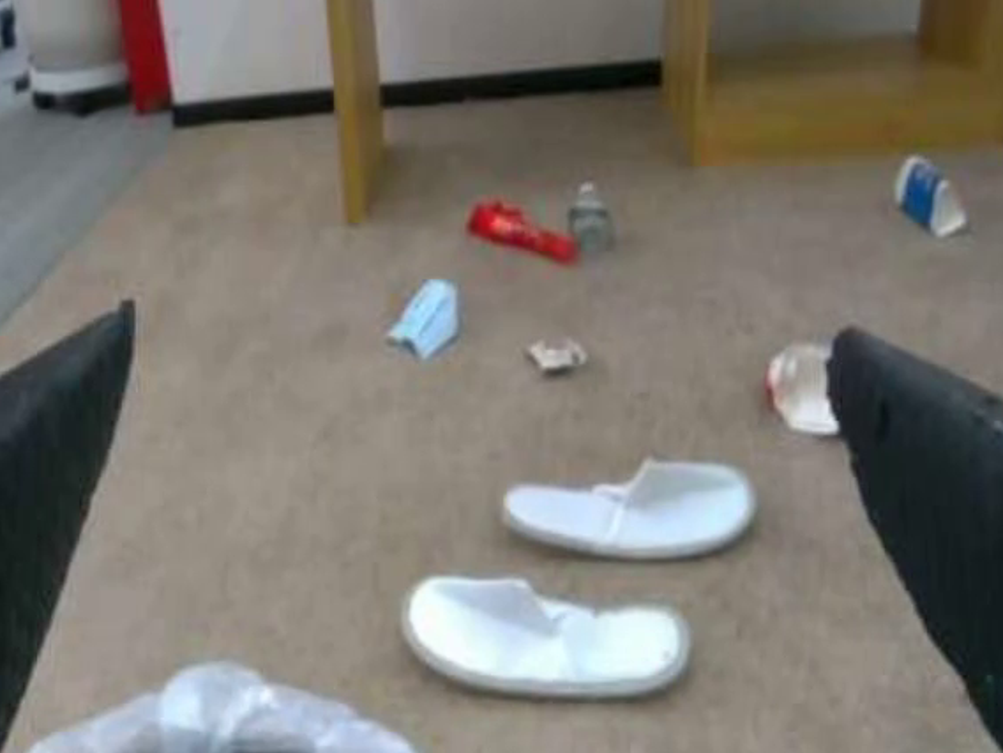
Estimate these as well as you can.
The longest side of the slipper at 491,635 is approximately 25.5 centimeters.
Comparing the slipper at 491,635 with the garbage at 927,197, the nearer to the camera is the slipper.
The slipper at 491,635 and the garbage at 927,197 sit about 99.8 centimeters from each other.
